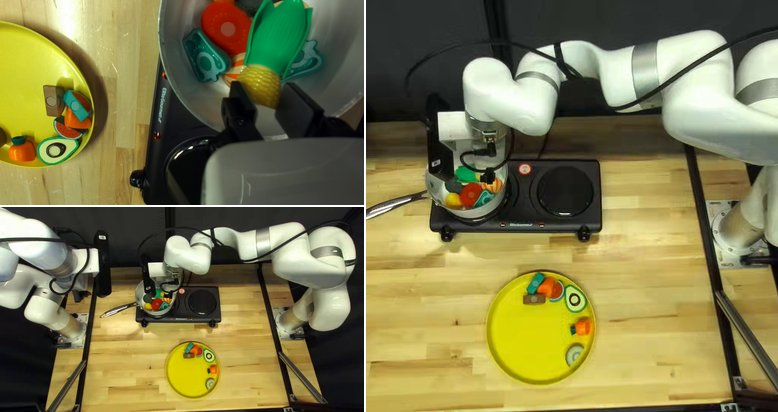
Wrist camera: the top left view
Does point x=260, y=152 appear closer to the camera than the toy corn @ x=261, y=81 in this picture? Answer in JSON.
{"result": true}
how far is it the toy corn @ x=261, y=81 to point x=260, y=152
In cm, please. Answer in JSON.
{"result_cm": 9.3}
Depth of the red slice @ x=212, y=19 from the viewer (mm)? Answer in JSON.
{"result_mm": 200}
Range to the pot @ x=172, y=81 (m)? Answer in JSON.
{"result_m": 0.168}
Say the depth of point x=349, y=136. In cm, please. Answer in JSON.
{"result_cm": 9.8}
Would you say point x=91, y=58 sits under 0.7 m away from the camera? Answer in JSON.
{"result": true}
